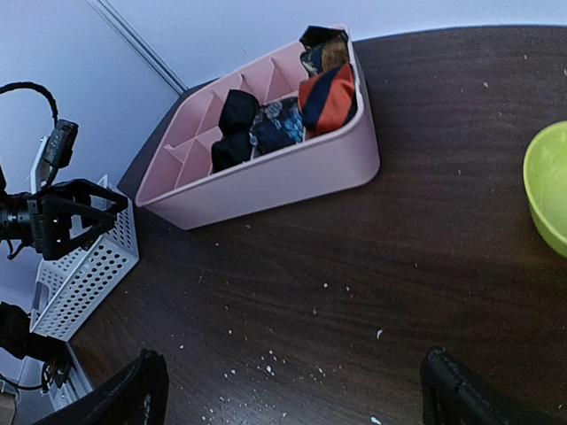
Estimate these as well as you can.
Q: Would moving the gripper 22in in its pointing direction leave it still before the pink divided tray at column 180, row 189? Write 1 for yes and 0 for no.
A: 0
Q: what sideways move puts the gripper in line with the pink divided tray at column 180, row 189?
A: 4.8in to the left
